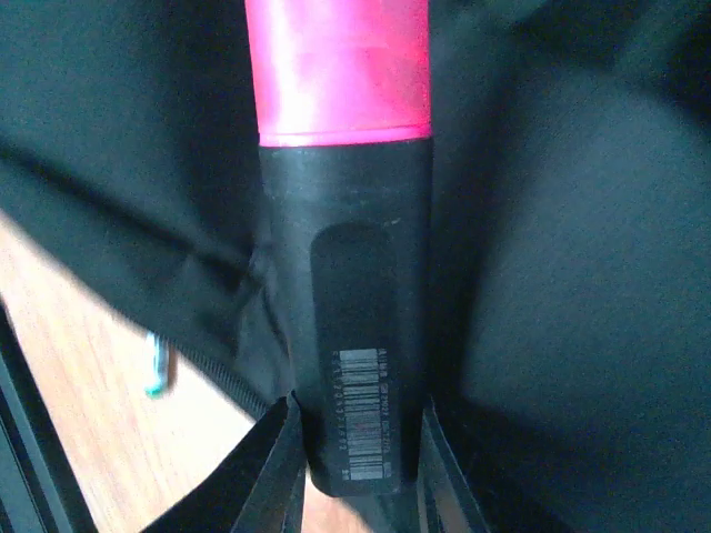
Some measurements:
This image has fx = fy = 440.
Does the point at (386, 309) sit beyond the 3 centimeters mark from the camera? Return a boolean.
true
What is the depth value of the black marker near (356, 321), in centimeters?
I'd estimate 7.3 centimeters.
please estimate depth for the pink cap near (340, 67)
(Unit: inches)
2.3 inches or so.
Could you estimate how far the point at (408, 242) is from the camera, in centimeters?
The depth is 6.8 centimeters.
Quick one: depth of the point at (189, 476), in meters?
Around 0.238 meters.
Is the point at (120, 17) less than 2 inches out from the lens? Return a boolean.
false
